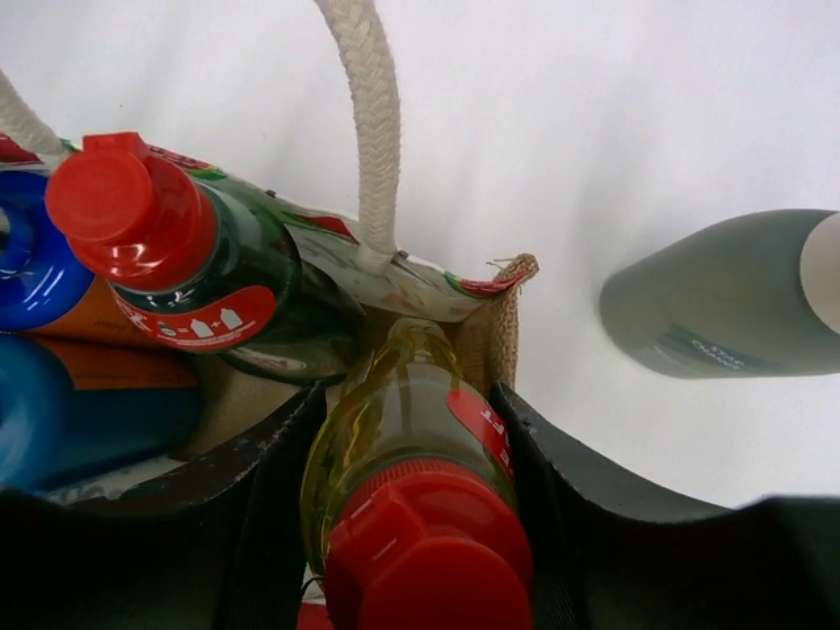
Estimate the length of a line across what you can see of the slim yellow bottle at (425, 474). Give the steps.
True size ≈ 4.3 cm
Edge pixels: (305, 474), (512, 474)
Size in pixels = 512 − 305 = 207 px
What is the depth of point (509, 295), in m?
0.154
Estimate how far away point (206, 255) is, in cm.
12.2
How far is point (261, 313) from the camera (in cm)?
14.6
